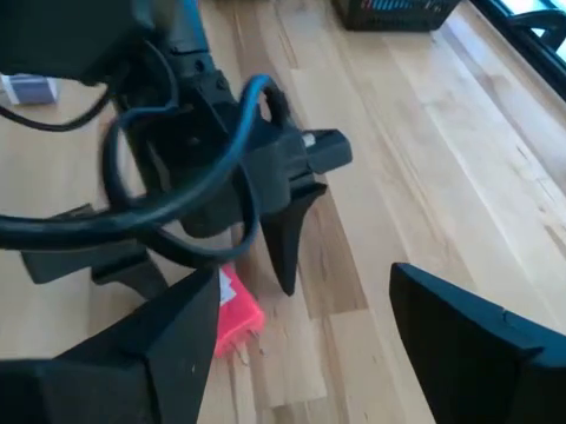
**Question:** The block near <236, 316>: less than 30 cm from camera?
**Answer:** Yes.

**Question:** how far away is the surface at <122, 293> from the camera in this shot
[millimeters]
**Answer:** 250 mm.

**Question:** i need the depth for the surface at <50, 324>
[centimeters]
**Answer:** 23.3 cm.

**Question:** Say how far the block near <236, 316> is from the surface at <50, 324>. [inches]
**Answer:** 4.6 in.

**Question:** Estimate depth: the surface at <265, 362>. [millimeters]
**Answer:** 236 mm.

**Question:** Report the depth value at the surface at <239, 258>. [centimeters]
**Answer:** 27.7 cm.

